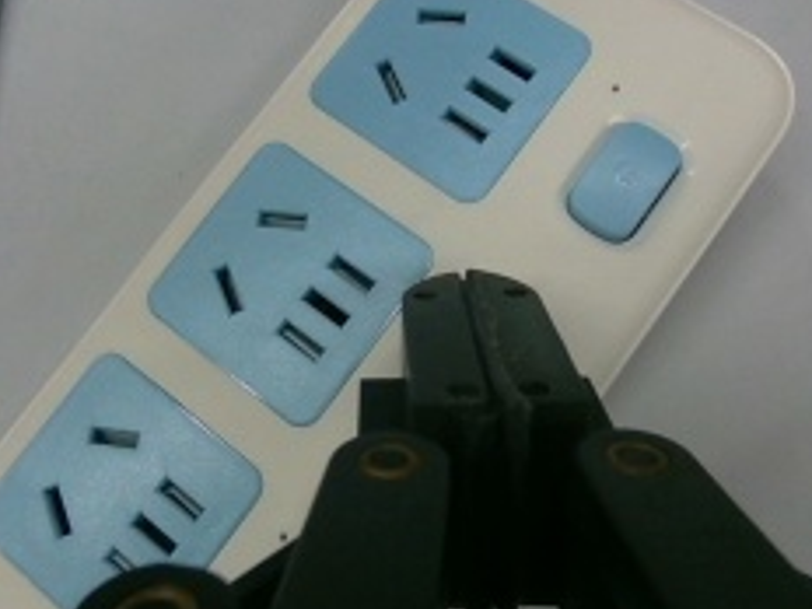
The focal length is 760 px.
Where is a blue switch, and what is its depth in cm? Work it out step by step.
Pixel: (631, 169)
Endpoints: (591, 228), (655, 132)
Span in pixels = √((655 − 591)² + (228 − 132)²) = 115 px
Real span ≈ 1.8 cm
Depth = focal length × real span ÷ span in pixels = 760 × 1.8 ÷ 115 = 11.9 cm
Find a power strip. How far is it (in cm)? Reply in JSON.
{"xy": [523, 120], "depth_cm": 11.9}
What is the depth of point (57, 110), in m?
0.16
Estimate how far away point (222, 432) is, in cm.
11.4
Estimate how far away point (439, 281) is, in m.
0.11
